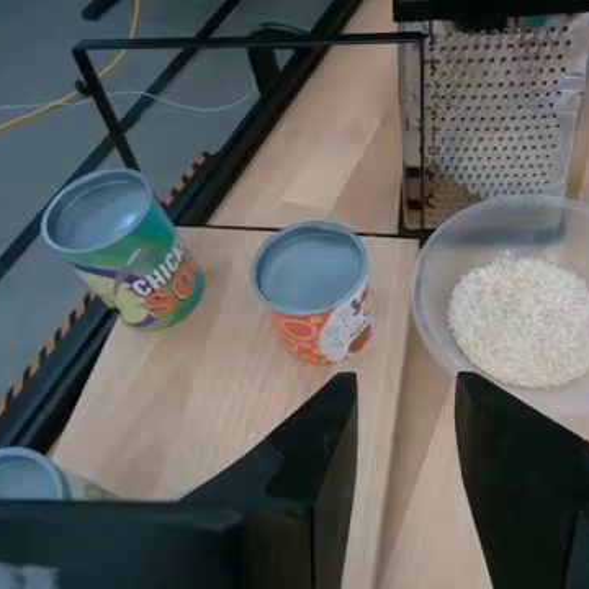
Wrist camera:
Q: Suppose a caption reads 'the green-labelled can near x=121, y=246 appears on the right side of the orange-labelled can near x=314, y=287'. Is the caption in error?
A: yes
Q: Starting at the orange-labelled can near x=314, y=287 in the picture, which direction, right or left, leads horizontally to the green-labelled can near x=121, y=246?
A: left
